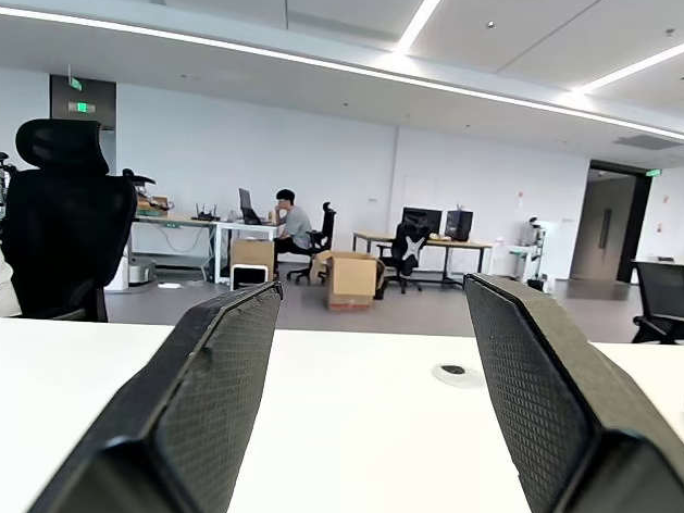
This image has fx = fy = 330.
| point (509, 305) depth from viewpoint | 7.0 cm |
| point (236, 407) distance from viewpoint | 7.1 cm |
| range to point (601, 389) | 5.2 cm |
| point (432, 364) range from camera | 49.3 cm |
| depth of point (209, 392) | 6.1 cm |
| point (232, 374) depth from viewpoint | 7.0 cm |
